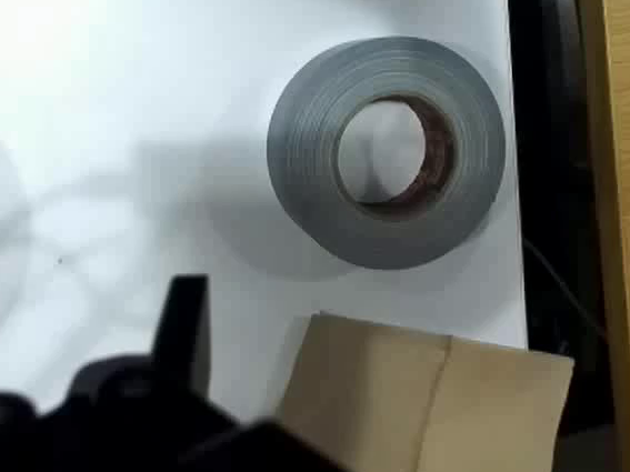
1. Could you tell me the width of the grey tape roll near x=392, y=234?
0.159 meters
